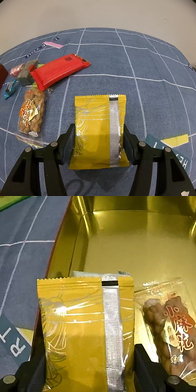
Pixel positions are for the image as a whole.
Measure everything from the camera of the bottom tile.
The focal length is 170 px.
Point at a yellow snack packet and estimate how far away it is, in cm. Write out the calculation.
Position in the image: (83, 334)
Endpoints: (44, 345), (134, 340)
Span in the image = sqrt((134 - 44)^2 + (345 - 340)^2) = 90 px
True span ≈ 5.4 cm
Depth = focal length * true span / span in the image = 170 * 5.4 / 90 = 10.2 cm
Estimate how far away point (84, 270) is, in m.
0.184
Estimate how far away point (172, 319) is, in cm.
13.0
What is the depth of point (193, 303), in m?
0.149
